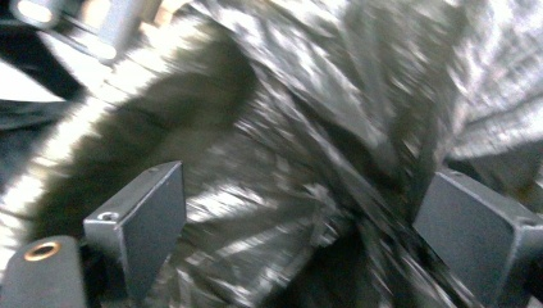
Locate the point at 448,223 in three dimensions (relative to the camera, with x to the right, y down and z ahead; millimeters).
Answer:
(51, 20, 79)

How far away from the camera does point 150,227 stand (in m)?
0.073

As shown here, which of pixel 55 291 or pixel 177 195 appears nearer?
pixel 55 291

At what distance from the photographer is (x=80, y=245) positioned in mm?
61

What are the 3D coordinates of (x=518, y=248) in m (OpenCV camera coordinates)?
(0.054, 0.021, 0.061)

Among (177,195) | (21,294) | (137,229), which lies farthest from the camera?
(177,195)

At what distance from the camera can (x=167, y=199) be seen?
83 millimetres

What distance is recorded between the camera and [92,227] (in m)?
0.060

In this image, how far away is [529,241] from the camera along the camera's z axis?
6.0cm

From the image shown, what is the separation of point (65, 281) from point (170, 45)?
93 millimetres

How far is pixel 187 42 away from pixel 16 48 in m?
0.391

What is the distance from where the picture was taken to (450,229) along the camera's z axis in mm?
78

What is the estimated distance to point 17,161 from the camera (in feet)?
1.090

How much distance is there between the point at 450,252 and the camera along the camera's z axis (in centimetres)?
7.8

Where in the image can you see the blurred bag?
(288,96)

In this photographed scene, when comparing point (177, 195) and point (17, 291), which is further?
point (177, 195)
